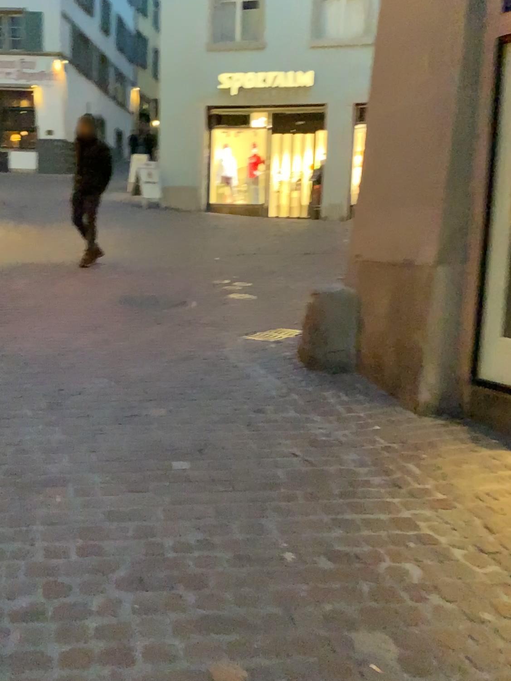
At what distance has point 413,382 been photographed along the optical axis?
4048 millimetres

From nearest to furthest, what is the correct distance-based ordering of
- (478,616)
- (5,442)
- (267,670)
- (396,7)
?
(267,670) < (478,616) < (5,442) < (396,7)

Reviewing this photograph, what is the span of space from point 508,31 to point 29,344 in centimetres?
327

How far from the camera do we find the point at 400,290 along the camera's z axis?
4199 mm

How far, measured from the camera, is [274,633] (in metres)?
1.99

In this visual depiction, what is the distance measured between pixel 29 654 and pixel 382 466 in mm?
1811

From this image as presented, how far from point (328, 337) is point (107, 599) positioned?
2817 mm

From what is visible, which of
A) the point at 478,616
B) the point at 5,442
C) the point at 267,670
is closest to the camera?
the point at 267,670

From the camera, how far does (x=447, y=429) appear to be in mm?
3763

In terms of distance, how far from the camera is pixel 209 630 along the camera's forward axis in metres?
1.98

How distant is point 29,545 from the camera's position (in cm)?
230

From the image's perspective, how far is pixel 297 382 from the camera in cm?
425

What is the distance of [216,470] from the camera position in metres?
3.00

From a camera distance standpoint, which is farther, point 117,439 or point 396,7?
point 396,7

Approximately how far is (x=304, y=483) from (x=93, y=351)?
2.02 metres

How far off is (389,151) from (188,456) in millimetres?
2316

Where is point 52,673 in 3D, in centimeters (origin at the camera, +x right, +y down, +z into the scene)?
(-49, 81, 175)

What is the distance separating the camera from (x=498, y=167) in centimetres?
384

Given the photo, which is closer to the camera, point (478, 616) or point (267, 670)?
point (267, 670)

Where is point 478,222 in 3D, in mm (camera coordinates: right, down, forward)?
(1198, -637, 3884)

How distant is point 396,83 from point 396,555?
2.90 m

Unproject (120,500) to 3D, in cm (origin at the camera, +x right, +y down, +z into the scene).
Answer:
(-50, 59, 266)
